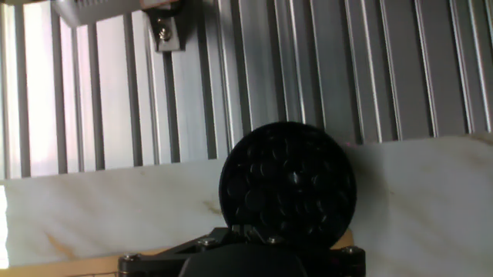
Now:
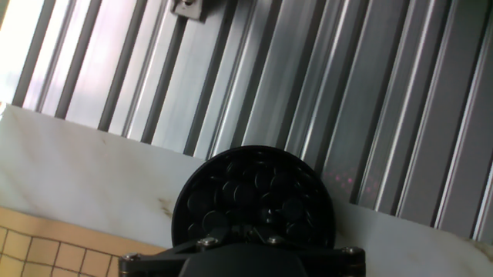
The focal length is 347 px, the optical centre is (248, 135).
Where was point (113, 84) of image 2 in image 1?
[132, 125]
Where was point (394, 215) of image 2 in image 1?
[396, 138]
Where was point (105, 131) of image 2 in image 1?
[140, 165]
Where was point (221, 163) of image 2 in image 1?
[241, 151]
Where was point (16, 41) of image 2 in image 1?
[43, 122]
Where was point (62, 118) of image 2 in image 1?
[102, 168]
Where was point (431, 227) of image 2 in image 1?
[431, 136]
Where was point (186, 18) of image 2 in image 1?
[170, 51]
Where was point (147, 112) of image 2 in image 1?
[167, 137]
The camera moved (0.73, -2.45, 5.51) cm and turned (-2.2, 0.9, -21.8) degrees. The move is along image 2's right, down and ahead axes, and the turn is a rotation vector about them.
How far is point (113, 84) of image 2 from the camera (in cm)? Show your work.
In image 1: (132, 125)
Lens distortion: small
Corrected for the turn = (132, 125) rotated by (2.2, -0.9, 21.8) degrees = (140, 68)
Shift in x = 140 - 113 = 27 px
Pixels from centre = 140 - 248 = -108 px
Depth = (focal length * move right - pixels from centre * move ahead) / shift = (347 * 0.73 - (-108) * 5.51) / 27 = (253.31 - (-595.08)) / 27 = 848.39 / 27 = 31.4 cm
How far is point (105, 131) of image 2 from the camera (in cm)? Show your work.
In image 1: (140, 165)
Lens distortion: small
Corrected for the turn = (140, 165) rotated by (2.2, -0.9, 21.8) degrees = (133, 109)
Shift in x = 133 - 105 = 28 px
Pixels from centre = 133 - 248 = -115 px
Depth = (focal length * move right - pixels from centre * move ahead) / shift = (347 * 0.73 - (-115) * 5.51) / 28 = (253.31 - (-633.65)) / 28 = 886.96 / 28 = 31.7 cm
